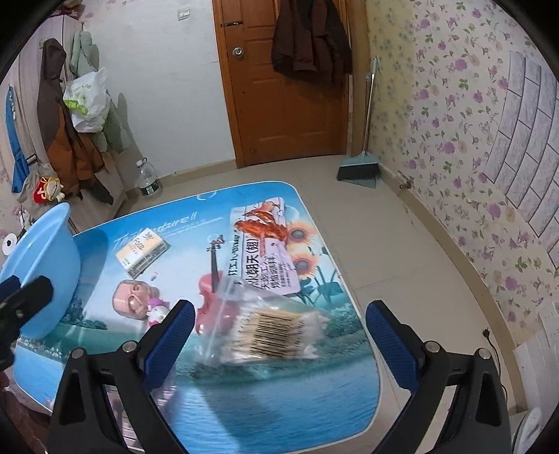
how far away is the spot at (338, 273) from the camera in this shot Answer: 20.6 cm
Estimate how far from the lens the long snack packet at pixel (267, 251) is. Answer: 22.0 cm
How far away does the yellow box at pixel (142, 251) sit from the point where this was shot? Answer: 21.9 cm
Estimate the real-world distance between the pink case at pixel (132, 300) and the desk at pixel (287, 412). Answer: 17.2 cm
how far is the spot at (367, 89) from the long snack packet at pixel (267, 251) in real life Answer: 141.5 cm
For this image, determine the depth of the desk at pixel (287, 412). Answer: 11.7 cm
What is the true 3D distance from the yellow box at pixel (142, 251) to the spot at (345, 114)? Answer: 166.5 cm
